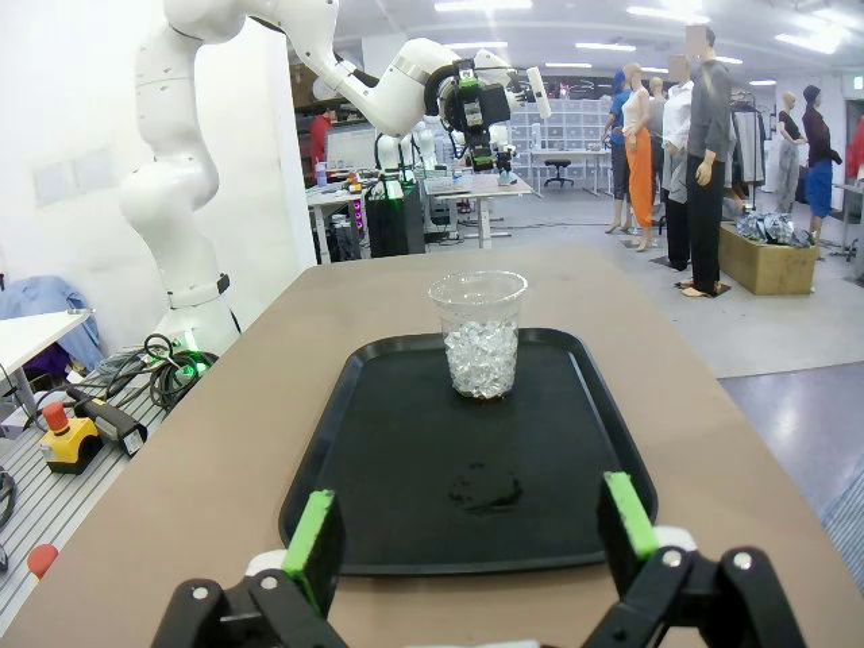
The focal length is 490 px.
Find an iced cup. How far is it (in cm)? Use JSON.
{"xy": [477, 331], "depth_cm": 40.9}
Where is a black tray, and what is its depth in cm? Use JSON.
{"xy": [365, 446], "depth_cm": 40.3}
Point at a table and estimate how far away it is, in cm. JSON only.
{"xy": [245, 446], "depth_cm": 42.2}
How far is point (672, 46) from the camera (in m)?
4.70
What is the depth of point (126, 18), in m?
1.52
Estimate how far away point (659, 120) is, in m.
3.39
